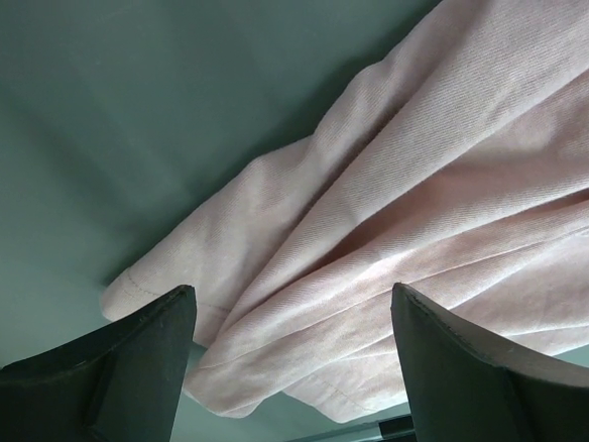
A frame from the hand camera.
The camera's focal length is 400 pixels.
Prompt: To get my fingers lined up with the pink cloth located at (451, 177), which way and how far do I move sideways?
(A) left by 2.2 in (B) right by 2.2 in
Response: B

